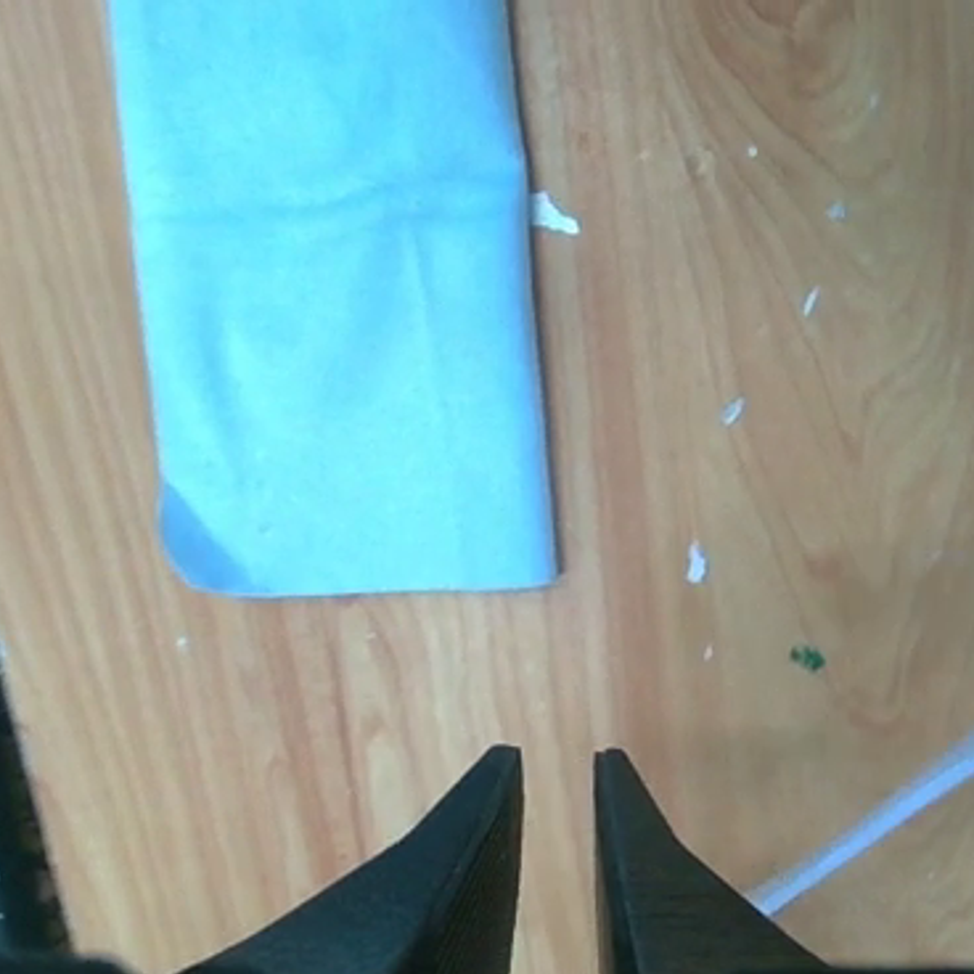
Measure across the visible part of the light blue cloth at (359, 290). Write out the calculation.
True span ≈ 6.9 cm
Edge pixels: (142, 307), (528, 278)
Span in the image = √((528 - 142)² + (307 - 278)²) = 387 px
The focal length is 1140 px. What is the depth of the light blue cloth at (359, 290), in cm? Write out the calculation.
Depth = focal length · true span / span in the image = 1140 · 6.9 / 387 = 20.3 cm
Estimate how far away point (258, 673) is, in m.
0.214
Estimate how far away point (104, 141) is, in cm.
19.4
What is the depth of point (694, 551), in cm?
19.6
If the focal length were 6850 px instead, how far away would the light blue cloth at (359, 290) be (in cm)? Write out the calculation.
Depth = focal length · true span / span in the image = 6850 · 6.9 / 387 = 122.1 cm
